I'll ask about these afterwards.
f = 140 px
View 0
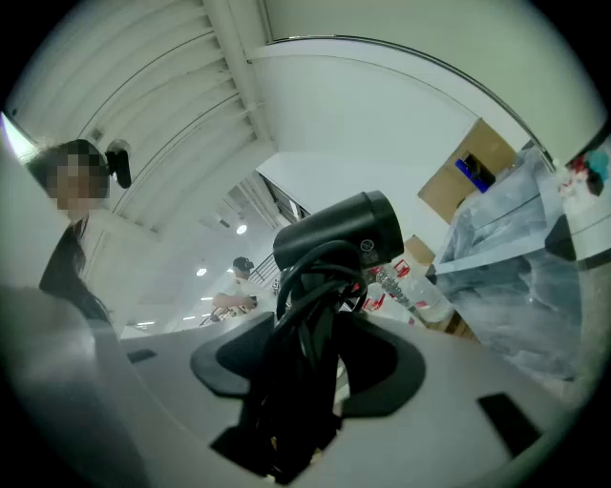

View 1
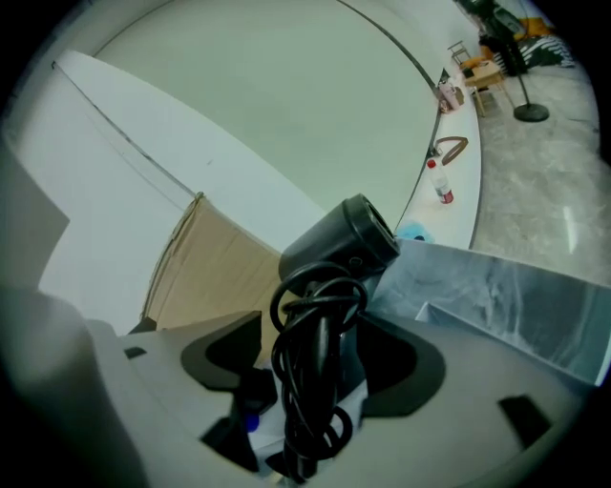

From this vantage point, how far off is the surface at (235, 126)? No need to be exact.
around 1 ft
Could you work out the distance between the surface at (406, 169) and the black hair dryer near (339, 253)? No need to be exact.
around 2 ft
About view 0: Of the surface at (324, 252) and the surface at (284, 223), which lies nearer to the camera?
the surface at (324, 252)
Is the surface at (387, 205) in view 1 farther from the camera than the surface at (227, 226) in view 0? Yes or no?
no
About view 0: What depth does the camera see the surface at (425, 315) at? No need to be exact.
around 3 ft
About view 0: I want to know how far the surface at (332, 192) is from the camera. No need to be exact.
around 5 ft
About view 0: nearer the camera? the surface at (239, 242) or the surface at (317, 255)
the surface at (317, 255)
